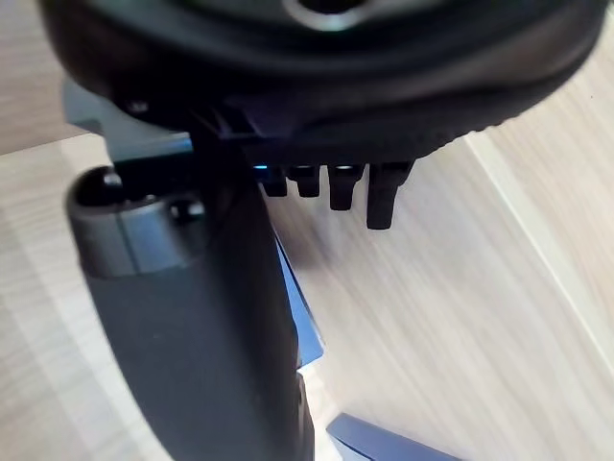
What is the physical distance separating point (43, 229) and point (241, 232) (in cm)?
33.6

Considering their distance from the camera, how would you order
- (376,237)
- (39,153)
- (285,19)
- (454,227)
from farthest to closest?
1. (39,153)
2. (376,237)
3. (454,227)
4. (285,19)

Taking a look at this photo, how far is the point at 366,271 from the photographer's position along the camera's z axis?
0.18m

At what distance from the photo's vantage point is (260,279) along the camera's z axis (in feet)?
0.23

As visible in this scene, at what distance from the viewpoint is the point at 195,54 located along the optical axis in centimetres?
4.3

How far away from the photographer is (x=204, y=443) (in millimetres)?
63

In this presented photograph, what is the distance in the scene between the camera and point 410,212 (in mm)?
140

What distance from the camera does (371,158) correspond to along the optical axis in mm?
74

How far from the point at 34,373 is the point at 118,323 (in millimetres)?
316

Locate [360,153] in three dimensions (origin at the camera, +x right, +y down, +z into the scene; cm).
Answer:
(1.2, -2.0, 7.0)

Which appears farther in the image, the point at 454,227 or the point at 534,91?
the point at 454,227

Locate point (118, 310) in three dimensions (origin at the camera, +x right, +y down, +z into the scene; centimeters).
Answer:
(-3.6, 1.4, 5.4)

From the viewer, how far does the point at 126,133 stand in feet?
0.17

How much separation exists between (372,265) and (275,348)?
11.2 centimetres

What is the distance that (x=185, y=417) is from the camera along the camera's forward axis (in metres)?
0.06

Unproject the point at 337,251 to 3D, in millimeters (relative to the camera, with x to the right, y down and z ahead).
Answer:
(16, 11, 193)

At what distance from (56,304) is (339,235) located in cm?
28.8

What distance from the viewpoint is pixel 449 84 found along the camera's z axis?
46 millimetres

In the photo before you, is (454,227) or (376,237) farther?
(376,237)

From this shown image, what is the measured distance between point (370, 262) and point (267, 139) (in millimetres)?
127

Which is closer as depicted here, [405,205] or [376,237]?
[405,205]

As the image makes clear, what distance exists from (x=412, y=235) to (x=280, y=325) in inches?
3.61

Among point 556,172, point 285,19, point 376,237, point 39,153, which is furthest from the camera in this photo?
point 39,153
